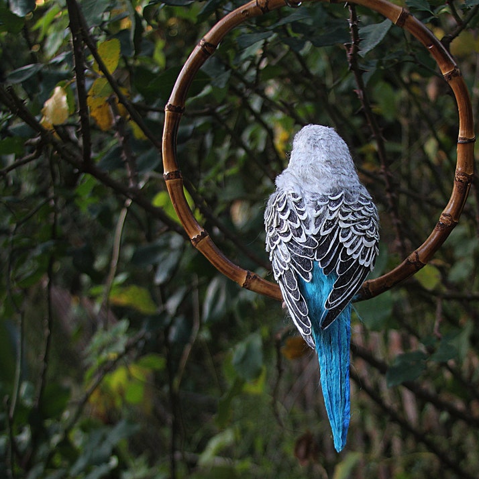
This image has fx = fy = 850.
- distance from the spot at (x=339, y=252) to the budgerigar sculpture seen at (x=323, y=253) (mm): 9
- range to the budgerigar sculpture (mm): 477
- the spot at (x=339, y=252) camera range (mm): 478
- depth at the spot at (x=352, y=279) (mm): 476
- distance from camera to the spot at (x=294, y=260) (mm): 480
